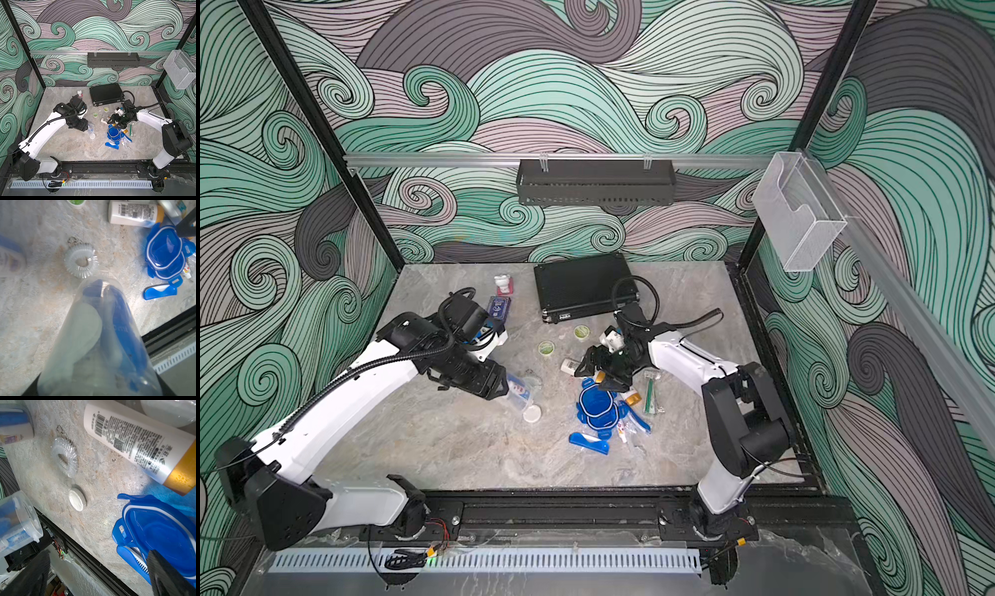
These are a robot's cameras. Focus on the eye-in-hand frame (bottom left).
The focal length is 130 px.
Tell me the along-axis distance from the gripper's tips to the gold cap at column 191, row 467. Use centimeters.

Approximately 2.2 cm.

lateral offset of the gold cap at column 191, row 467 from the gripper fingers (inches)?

Right: 2.6 in.

